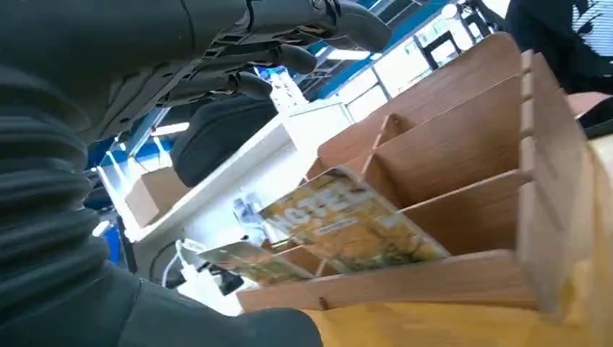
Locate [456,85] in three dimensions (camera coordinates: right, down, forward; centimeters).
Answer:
(9.9, -6.5, 21.6)

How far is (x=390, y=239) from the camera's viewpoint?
0.112m

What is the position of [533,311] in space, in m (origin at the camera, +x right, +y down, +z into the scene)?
(0.063, 0.038, 0.089)

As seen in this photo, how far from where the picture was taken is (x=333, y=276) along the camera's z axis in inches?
5.89

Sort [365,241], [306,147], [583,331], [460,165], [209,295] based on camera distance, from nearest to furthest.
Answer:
[583,331], [365,241], [460,165], [209,295], [306,147]

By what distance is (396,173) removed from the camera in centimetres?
21.8

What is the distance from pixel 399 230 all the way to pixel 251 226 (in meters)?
0.880

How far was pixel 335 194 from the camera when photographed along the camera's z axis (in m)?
0.104

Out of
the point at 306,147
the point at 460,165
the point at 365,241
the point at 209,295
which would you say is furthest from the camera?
the point at 306,147

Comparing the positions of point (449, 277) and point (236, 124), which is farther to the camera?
point (236, 124)

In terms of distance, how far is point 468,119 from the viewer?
0.577 feet

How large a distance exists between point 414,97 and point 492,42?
0.062 meters

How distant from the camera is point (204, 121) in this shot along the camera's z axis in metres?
0.635

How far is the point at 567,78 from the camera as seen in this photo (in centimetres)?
81.2

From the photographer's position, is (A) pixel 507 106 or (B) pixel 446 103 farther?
(B) pixel 446 103

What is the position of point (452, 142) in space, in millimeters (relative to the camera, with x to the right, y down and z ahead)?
(83, -22, 186)

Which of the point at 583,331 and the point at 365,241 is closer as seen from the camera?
the point at 583,331

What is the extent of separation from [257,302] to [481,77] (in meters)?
0.211

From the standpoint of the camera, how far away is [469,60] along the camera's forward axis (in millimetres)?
205

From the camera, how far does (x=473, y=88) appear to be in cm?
21.0

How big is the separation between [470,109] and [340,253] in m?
0.111

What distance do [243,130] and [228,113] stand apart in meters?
0.048

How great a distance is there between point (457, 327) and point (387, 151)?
0.128 metres
